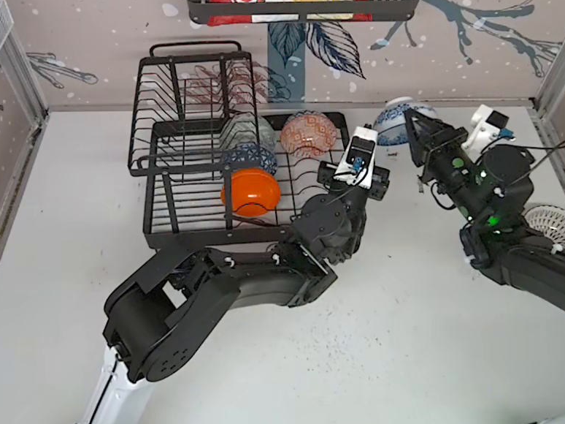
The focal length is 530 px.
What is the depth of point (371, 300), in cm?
93.3
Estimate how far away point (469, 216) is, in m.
0.734
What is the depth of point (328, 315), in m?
0.912
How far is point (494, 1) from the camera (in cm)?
109.8
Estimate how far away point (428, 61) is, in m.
1.228
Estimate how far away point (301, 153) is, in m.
1.137
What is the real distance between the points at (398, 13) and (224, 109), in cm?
39.4
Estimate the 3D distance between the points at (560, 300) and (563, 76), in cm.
80.4
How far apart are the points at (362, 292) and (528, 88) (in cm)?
68.7
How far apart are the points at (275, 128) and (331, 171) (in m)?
0.344
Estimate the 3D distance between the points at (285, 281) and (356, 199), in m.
0.166
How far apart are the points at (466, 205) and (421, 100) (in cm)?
61.4
